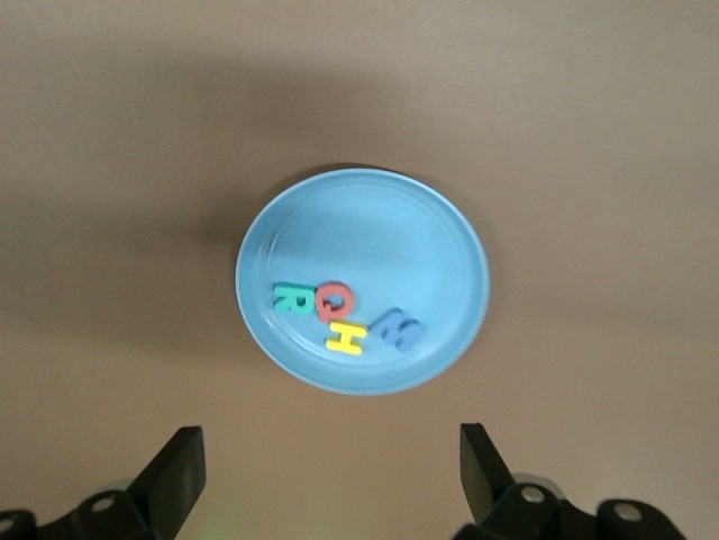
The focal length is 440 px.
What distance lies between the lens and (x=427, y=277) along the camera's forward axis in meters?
0.357

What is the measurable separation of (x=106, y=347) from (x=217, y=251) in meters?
0.155

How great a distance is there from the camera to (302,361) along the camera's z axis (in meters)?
0.383

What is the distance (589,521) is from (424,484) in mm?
401

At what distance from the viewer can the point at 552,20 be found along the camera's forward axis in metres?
0.280

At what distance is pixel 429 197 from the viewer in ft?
1.037

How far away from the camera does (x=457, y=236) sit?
0.334 metres

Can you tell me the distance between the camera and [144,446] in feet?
1.497

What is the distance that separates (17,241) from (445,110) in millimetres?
363

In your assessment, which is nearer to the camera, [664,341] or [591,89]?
[591,89]

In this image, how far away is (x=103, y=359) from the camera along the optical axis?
0.410 m

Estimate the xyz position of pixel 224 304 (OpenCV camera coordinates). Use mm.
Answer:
(-120, 28, 379)

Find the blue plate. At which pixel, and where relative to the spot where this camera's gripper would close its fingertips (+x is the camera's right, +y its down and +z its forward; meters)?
(371, 225), offset (0.018, -0.096, 0.176)

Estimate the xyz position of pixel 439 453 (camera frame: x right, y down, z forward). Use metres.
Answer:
(0.080, 0.187, 0.444)

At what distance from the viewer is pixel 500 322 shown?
0.375 meters

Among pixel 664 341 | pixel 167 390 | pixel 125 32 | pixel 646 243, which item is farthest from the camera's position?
pixel 167 390

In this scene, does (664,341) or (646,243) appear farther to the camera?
(664,341)

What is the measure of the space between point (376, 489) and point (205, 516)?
0.680 feet
